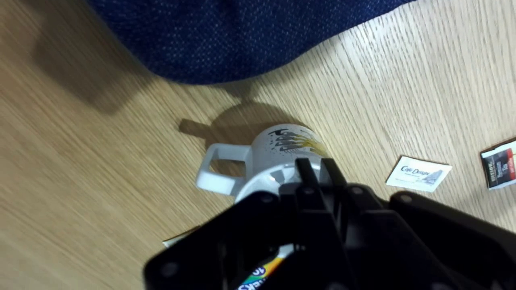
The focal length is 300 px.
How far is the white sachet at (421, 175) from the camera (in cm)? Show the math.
True size ≈ 5.9 cm
Opposite edges: (392, 169), (443, 180)
Apparent size = √((443 - 392)² + (180 - 169)²) = 52 px
Distance = focal length · true size / apparent size = 300 · 5.9 / 52 = 34.0 cm
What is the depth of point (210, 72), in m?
0.199
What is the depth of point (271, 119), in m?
0.283
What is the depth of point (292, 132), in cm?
25.6
